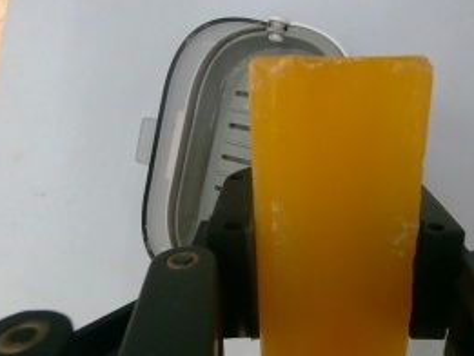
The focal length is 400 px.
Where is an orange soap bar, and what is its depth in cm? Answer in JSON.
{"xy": [338, 109], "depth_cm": 7.2}
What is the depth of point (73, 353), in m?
0.061
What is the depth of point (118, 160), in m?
0.246
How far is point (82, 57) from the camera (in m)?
0.247
